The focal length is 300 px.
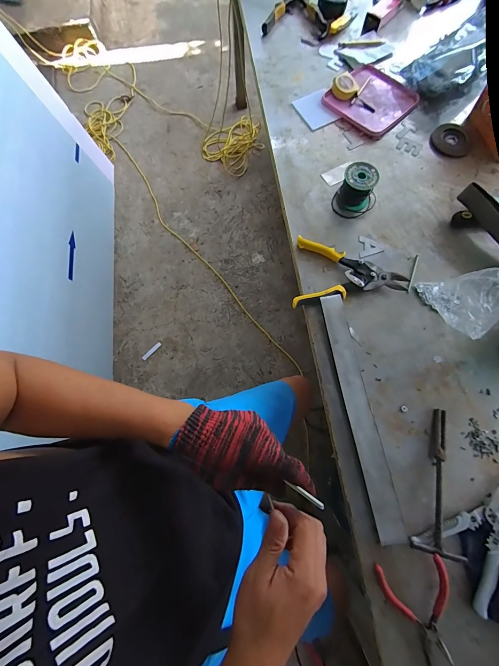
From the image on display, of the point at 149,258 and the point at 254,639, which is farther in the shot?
the point at 149,258

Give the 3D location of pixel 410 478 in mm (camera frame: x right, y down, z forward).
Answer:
(273, 247, 514)

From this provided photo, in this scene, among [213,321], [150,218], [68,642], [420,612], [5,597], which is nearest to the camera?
[5,597]

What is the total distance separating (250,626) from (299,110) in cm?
97.3

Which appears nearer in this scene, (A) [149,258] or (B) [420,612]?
(B) [420,612]

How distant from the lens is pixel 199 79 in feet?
6.070

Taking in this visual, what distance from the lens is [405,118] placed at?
2.464 feet

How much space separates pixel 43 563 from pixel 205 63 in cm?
242.9

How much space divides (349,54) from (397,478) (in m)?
1.059

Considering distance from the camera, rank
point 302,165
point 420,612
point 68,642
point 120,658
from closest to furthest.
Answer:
point 68,642
point 120,658
point 420,612
point 302,165

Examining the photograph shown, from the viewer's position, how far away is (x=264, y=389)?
27.30 inches

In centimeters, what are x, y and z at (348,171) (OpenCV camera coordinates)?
(20.7, -33.6, 63.1)

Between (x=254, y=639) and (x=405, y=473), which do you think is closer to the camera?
(x=254, y=639)

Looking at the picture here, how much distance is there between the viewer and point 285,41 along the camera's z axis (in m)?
0.843

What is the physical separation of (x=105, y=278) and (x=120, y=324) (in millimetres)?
223

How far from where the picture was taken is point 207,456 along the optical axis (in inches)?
12.35

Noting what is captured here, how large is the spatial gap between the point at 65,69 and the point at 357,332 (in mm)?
2525

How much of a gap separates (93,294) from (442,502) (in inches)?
52.78

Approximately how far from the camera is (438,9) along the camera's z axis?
88.3 centimetres

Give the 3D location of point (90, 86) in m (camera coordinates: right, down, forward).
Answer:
(-1.018, -1.573, 1.928)

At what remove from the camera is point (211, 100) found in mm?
1851

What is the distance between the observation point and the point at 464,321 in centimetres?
53.1

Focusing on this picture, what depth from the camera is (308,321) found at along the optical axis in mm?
607
